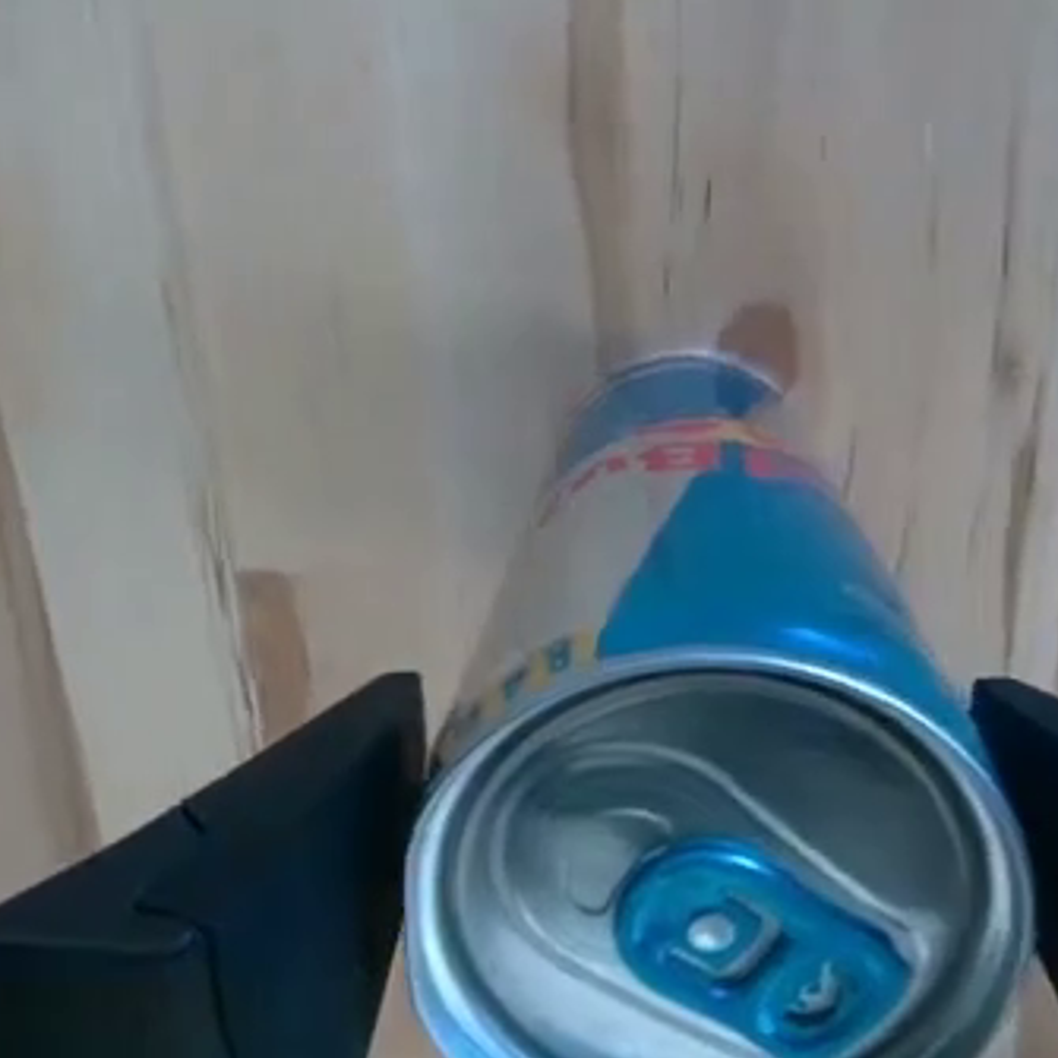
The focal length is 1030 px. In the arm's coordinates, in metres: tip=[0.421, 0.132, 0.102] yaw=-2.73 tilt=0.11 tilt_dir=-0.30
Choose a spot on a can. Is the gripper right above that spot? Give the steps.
Can: at (721, 920)
Spot straight below the gripper: (724, 720)
Gap right in the image ≈ -0.001 m
Gap up in the image ≈ -0.004 m
Image right, in the arm's axes = (cos(yaw), sin(yaw)) = (cos(-2.73), sin(-2.73)) = (-0.916, -0.400)
Image up, in the arm's axes = (-sin(yaw), cos(yaw)) = (0.400, -0.916)
Move = gap right × image right + gap up × image up = -0.001 × (-0.916, -0.400) + (-0.004) × (0.400, -0.916) = (-0.001, 0.004) m
Target = tip + move = (0.421, 0.132) + (-0.001, 0.004) = (0.420, 0.136) m
Length of the move = √((-0.001)² + 0.004²) = 0.004 m
Lined up (within 0.02 m)? 0.004 < 0.02, so yes
